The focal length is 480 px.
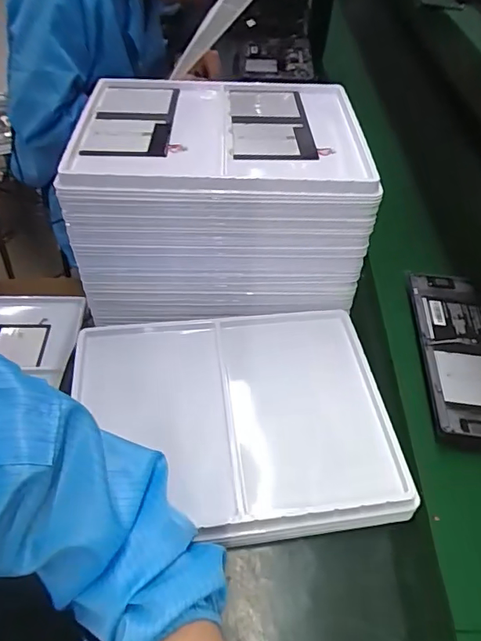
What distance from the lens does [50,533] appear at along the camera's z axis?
0.31 m

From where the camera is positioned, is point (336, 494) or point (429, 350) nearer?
point (336, 494)

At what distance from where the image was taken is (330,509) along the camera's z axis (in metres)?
0.42

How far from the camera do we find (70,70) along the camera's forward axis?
748 millimetres

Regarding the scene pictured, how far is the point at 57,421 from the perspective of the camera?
0.31m

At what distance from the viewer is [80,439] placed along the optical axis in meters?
0.33

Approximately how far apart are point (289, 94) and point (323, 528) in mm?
508

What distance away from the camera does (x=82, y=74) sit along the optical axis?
2.586ft

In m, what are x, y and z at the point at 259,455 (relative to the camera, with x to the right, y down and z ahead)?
(0.019, 0.132, 0.468)

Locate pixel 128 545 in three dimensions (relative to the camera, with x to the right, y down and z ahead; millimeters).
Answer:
(-75, 151, 322)

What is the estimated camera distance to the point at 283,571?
16.49 inches

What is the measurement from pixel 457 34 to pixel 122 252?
46.37 inches

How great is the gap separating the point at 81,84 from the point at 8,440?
0.72 m

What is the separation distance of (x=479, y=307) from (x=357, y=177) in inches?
11.01

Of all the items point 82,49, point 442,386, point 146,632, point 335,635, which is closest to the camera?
point 146,632

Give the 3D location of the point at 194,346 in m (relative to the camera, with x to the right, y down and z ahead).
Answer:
(-0.053, 0.030, 0.552)

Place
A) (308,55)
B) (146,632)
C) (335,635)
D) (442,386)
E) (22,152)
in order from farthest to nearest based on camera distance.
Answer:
1. (308,55)
2. (22,152)
3. (442,386)
4. (335,635)
5. (146,632)

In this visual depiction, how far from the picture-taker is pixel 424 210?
78.0cm

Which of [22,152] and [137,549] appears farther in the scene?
[22,152]

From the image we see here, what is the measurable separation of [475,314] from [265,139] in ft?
1.14

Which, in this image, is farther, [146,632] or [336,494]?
[336,494]

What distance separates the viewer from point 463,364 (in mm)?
557

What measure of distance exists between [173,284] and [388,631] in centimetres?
39.0
